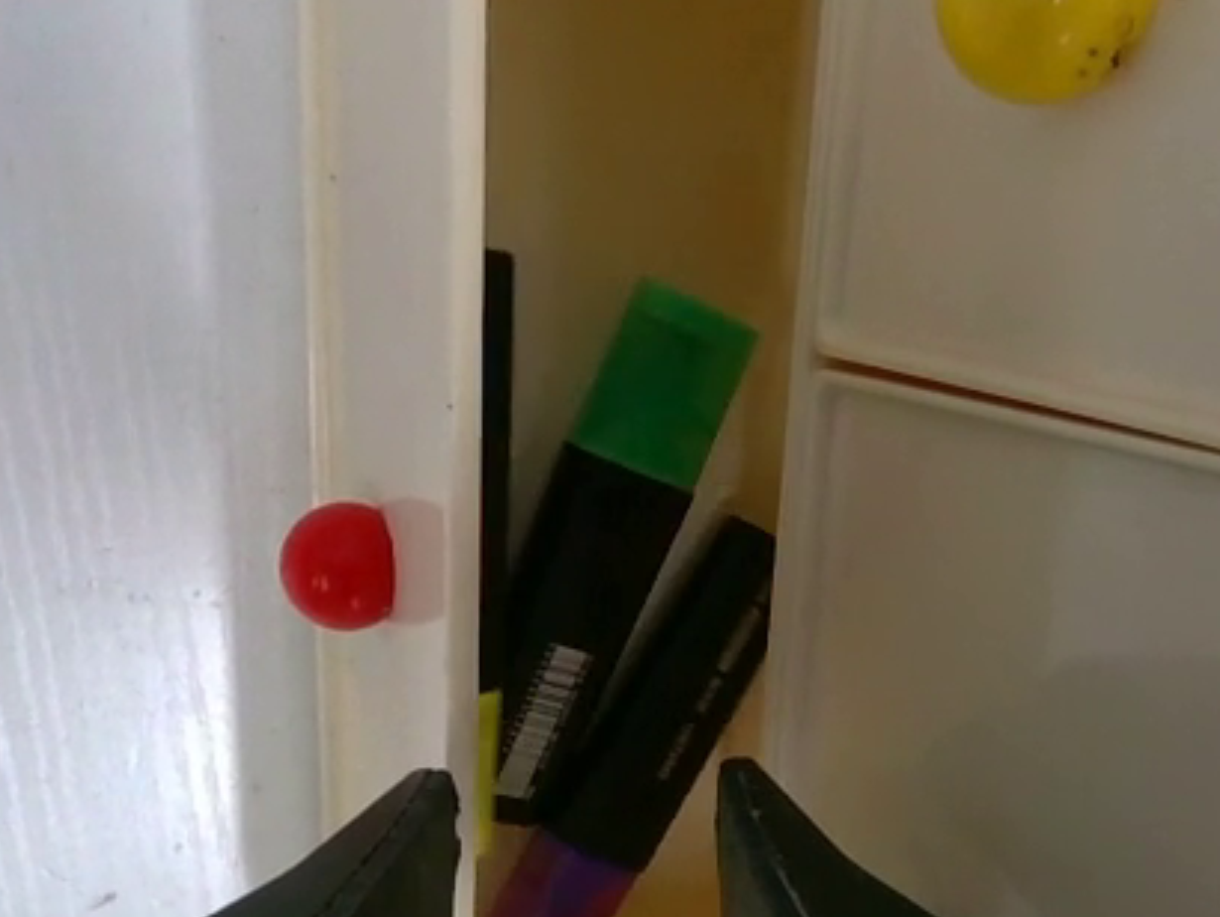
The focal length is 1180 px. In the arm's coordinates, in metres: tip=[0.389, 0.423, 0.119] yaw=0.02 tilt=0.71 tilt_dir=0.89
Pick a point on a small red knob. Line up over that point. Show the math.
Small red knob: pixel (334, 561)
Going straight down, the gripper lands at: (376, 605)
Error right in the picture ≈ -0.018 m
Error up in the picture ≈ 0.022 m
Picture right, in the arm's axes = (cos(yaw), sin(yaw)) = (cos(0.02), sin(0.02)) = (1.000, 0.020)
Picture up, in the arm's axes = (-sin(yaw), cos(yaw)) = (-0.020, 1.000)
Move = error right × picture right + error up × picture up = -0.018 × (1.000, 0.020) + 0.022 × (-0.020, 1.000) = (-0.018, 0.022) m
Target = tip + move = (0.389, 0.423) + (-0.018, 0.022) = (0.371, 0.445) m
Length of the move = √((-0.018)² + 0.022²) = 0.028 m
Already lined up (within 0.02 m)? 0.028 ≥ 0.02, so no
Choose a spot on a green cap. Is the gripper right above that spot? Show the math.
Green cap: pixel (676, 358)
Going straight down, the gripper lands at: (376, 605)
Error right in the picture ≈ 0.051 m
Error up in the picture ≈ 0.043 m
Picture right, in the arm's axes = (cos(yaw), sin(yaw)) = (cos(0.02), sin(0.02)) = (1.000, 0.020)
Picture up, in the arm's axes = (-sin(yaw), cos(yaw)) = (-0.020, 1.000)
Move = error right × picture right + error up × picture up = 0.051 × (1.000, 0.020) + 0.043 × (-0.020, 1.000) = (0.050, 0.044) m
Target = tip + move = (0.389, 0.423) + (0.050, 0.044) = (0.439, 0.467) m
Length of the move = √(0.050² + 0.044²) = 0.067 m
Lined up (within 0.02 m)? 0.067 ≥ 0.02, so no
